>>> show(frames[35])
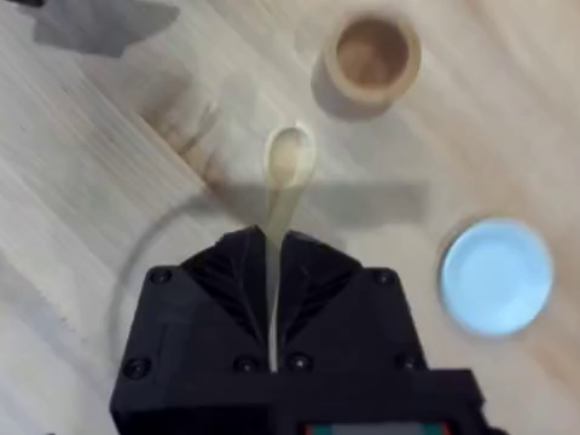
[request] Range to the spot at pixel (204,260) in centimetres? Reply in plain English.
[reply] The spot at pixel (204,260) sits about 16 centimeters away.
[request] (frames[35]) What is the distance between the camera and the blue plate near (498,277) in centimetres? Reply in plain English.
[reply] Somewhere near 33 centimeters.
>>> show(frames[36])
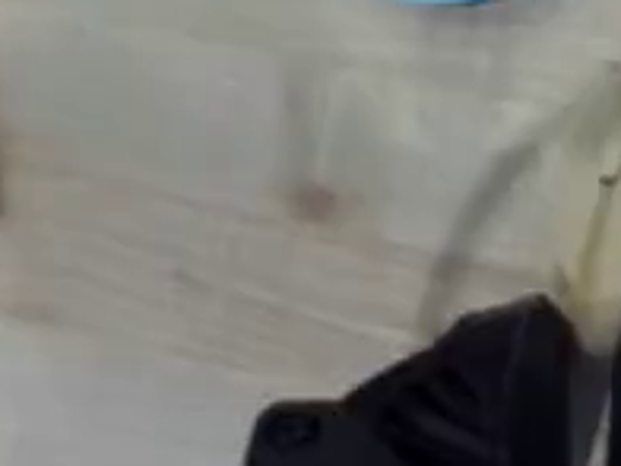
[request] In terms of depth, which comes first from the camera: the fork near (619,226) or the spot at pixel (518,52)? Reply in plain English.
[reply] The fork near (619,226) is in front.
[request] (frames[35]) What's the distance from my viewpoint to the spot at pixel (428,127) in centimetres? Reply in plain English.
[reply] Depth: 33 centimeters.
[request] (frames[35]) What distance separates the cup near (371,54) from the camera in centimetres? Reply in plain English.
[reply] That's 29 centimeters.
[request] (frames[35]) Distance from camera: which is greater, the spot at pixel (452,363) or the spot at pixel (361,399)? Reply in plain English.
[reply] It would be the spot at pixel (452,363).
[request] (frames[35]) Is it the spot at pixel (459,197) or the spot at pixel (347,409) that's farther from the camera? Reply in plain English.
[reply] The spot at pixel (459,197) is further.
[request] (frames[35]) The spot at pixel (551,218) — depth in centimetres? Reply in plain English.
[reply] 34 centimeters or so.
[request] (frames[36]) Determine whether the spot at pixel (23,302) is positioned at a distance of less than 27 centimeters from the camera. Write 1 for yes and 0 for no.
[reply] 0
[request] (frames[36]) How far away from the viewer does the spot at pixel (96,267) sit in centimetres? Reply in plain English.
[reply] Its depth is about 36 centimeters.
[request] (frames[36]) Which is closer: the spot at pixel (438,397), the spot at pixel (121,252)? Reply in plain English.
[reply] It looks like the spot at pixel (438,397) is nearer.
